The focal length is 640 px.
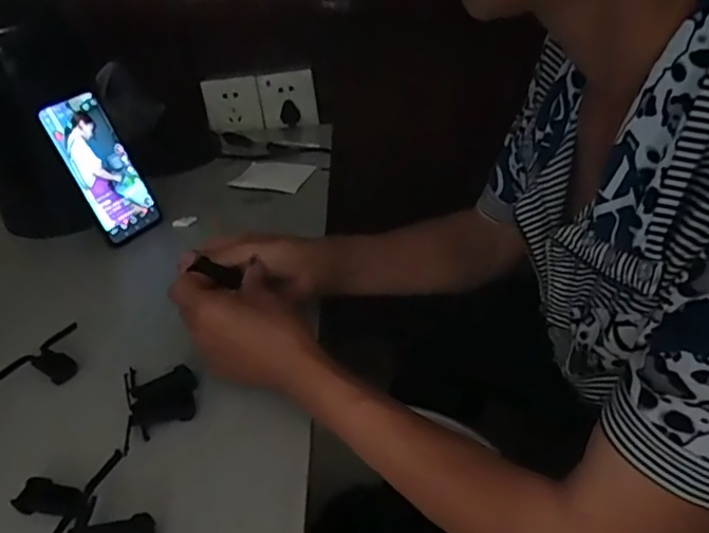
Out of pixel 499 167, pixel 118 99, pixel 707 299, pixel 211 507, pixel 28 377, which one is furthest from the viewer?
pixel 118 99

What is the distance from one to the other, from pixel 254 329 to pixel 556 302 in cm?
22.1

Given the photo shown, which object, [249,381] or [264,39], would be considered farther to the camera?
[264,39]

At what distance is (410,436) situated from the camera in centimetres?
41.4

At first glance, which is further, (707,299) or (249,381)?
(249,381)

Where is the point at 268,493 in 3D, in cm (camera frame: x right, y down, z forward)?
(-5.6, 14.9, 42.1)

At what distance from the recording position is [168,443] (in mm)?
466

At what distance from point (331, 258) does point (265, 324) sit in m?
0.120

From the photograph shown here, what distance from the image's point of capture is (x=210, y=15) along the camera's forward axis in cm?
96.7

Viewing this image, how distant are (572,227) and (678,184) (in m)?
0.092

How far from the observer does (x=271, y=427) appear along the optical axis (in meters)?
0.463

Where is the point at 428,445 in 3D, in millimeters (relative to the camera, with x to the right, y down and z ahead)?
(47, 114, 408)

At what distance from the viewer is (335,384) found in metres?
0.435

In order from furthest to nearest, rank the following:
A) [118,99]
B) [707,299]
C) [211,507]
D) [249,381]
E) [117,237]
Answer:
[118,99] → [117,237] → [249,381] → [211,507] → [707,299]

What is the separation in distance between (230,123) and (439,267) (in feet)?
1.790

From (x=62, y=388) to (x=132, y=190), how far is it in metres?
0.287

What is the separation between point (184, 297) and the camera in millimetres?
481

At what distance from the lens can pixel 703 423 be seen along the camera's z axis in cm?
30.6

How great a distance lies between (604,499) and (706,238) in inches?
6.26

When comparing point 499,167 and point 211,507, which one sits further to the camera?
point 499,167

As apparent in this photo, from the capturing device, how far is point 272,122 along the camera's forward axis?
1039mm

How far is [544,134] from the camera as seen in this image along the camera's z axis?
48.7 cm

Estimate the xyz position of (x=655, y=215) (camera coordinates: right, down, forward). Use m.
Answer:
(0.159, -0.027, 0.337)
